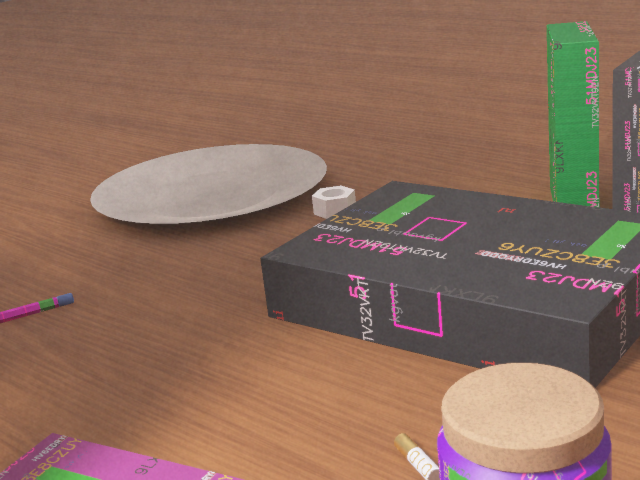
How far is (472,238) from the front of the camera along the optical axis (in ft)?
2.59

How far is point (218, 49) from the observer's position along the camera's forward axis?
6.336ft

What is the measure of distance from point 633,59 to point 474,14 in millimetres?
1212

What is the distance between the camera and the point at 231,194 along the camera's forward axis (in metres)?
1.11

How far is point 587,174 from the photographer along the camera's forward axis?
924 mm

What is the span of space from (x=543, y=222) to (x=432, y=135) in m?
0.46

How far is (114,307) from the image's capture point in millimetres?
871

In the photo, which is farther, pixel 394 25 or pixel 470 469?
pixel 394 25

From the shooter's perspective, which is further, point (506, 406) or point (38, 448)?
point (38, 448)

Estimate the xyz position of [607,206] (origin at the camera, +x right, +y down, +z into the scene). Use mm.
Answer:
(276, -32, 967)

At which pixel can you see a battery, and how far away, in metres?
(417, 457), 0.600 metres

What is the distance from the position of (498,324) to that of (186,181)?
0.57 m

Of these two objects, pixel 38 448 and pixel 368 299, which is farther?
pixel 368 299

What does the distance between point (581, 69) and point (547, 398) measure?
1.719 ft

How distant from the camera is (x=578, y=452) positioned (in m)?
0.41

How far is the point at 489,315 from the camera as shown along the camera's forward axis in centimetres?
68.5

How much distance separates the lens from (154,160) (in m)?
1.21

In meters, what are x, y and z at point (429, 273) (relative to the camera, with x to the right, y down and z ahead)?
(0.080, 0.025, 0.737)
